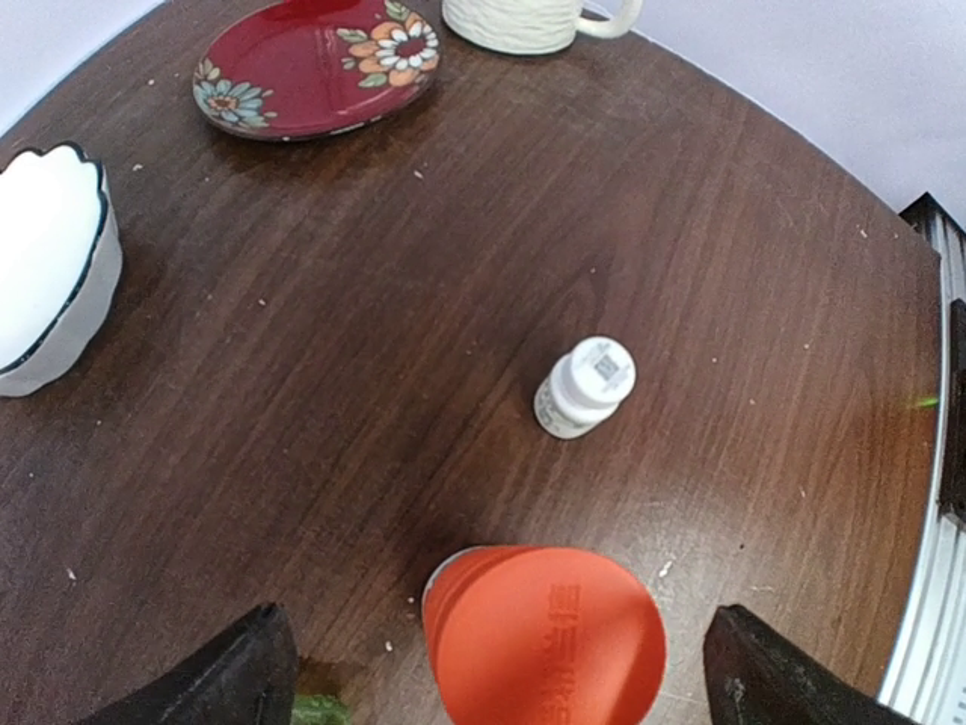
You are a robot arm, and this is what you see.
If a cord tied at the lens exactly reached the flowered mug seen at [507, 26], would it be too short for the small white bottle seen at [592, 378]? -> No
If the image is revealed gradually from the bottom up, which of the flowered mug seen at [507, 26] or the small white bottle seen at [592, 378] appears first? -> The small white bottle
